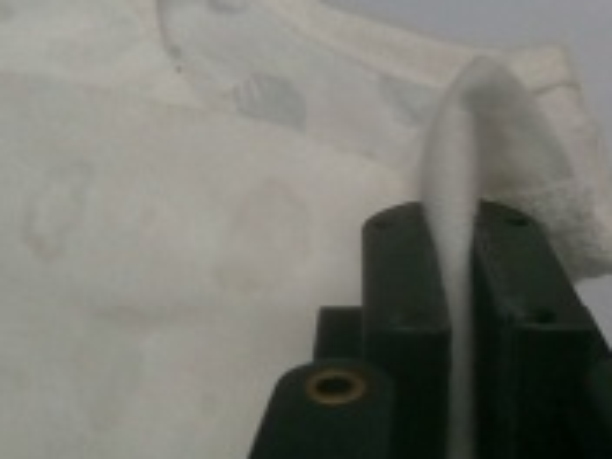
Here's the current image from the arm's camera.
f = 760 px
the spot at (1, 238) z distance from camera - 18.5 centimeters
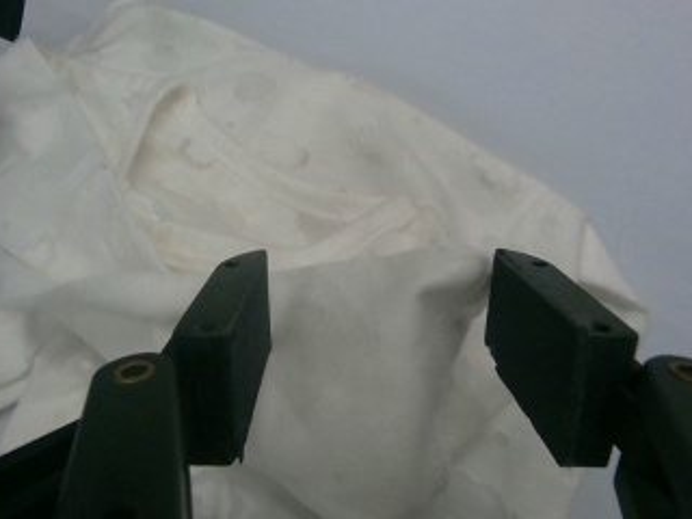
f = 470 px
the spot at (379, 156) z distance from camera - 16.9 centimeters
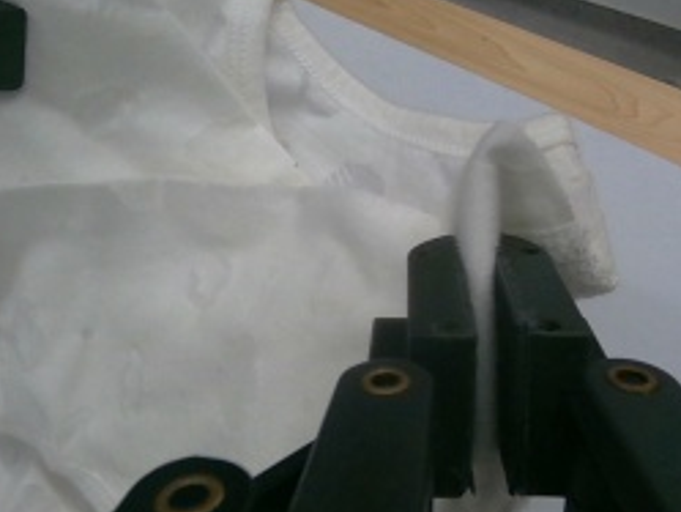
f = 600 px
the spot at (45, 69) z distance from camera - 17.2 centimeters
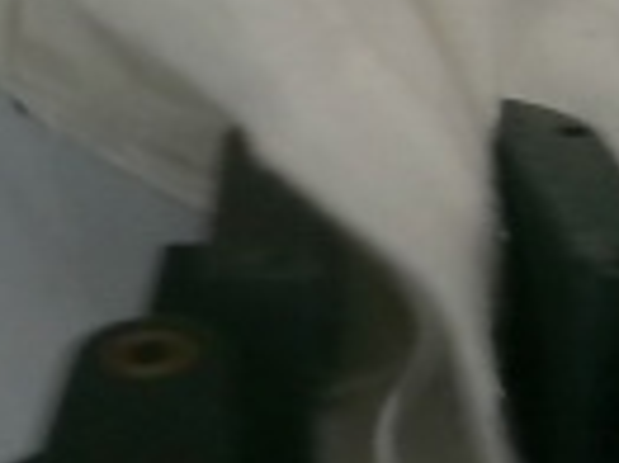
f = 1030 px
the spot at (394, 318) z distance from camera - 8.5 centimeters
